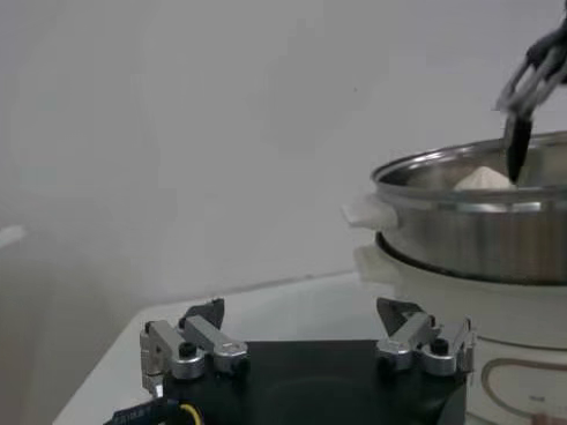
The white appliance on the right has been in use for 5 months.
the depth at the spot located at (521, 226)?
10.2 inches
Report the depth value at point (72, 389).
30.3 inches
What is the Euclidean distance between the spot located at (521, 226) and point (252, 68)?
19.3 inches
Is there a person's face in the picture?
No, there isn't.
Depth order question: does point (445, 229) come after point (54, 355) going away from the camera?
No
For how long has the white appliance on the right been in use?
It has been in use for 5 months.
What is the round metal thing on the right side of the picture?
A metal steamer pot
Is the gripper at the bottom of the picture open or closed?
The gripper is open, with its two fingers spread apart.
